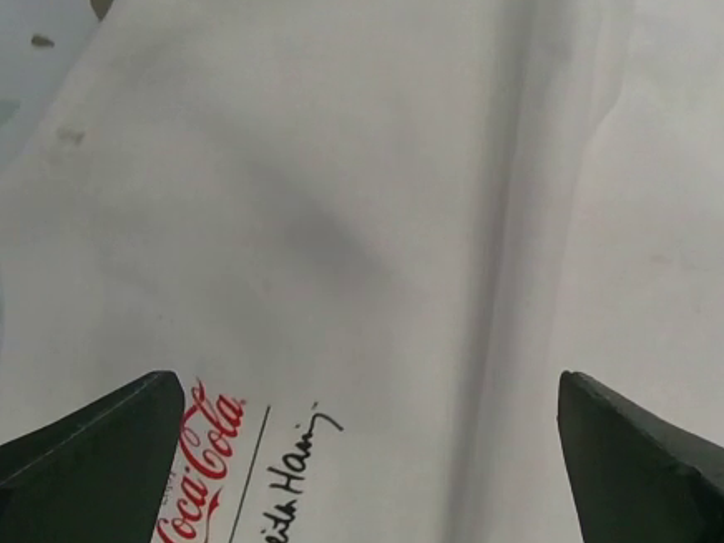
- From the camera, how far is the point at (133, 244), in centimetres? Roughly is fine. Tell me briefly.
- Looking through the camera, the point at (133, 244) is about 21 cm away.
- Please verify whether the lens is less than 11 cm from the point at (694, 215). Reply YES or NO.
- NO
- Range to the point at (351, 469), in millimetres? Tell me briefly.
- The distance between the lens and the point at (351, 469) is 237 mm.
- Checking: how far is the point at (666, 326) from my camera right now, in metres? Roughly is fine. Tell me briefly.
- In this image, the depth of the point at (666, 326) is roughly 0.25 m.
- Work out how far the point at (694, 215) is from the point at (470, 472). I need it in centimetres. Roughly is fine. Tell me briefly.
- Measured point to point, the point at (694, 215) and the point at (470, 472) are 13 cm apart.
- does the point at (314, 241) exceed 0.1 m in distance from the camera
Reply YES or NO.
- YES
